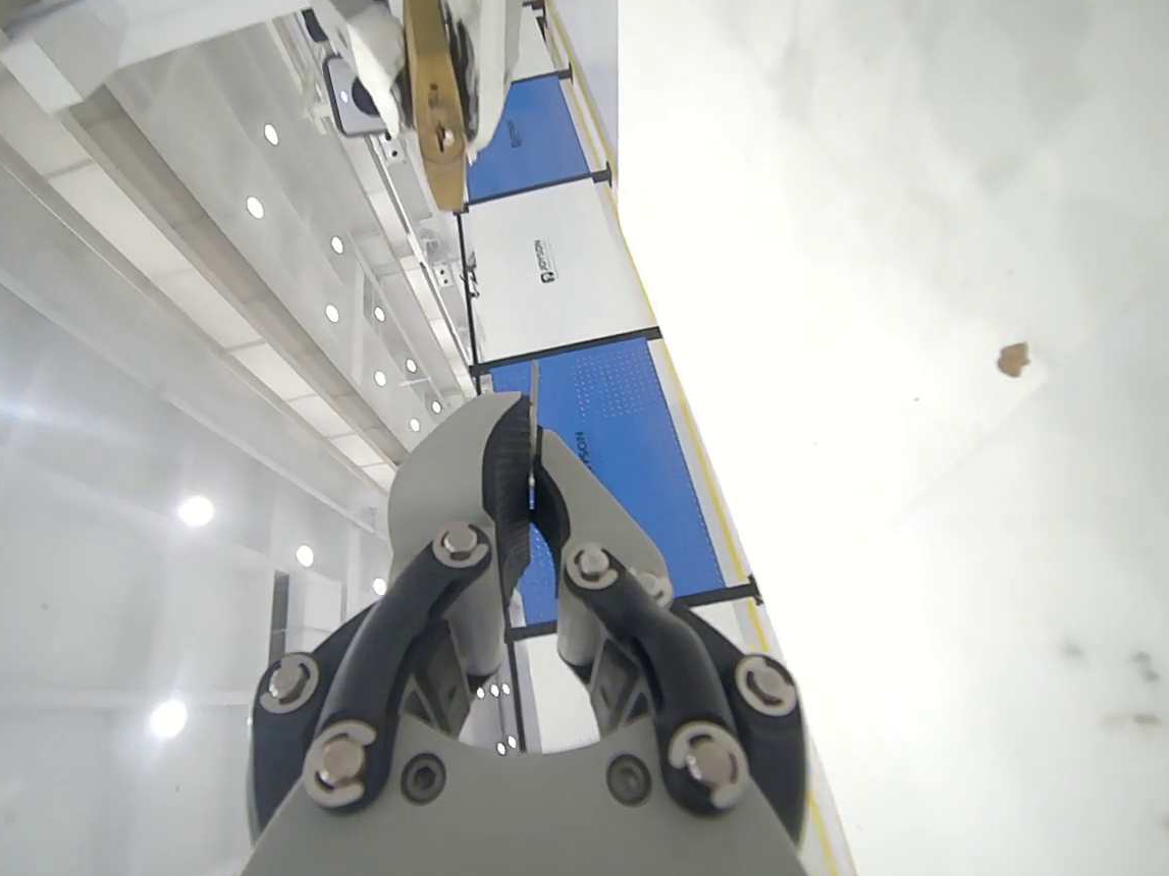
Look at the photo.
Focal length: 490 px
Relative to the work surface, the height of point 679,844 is 6.4 inches.
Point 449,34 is 6.8 inches above the work surface.
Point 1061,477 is 0.0 inches above the work surface.
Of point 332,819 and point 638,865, point 638,865 is lower.
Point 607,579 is 6.4 inches above the work surface.
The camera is 6.6 inches above the work surface.
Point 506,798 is 7.2 inches above the work surface.
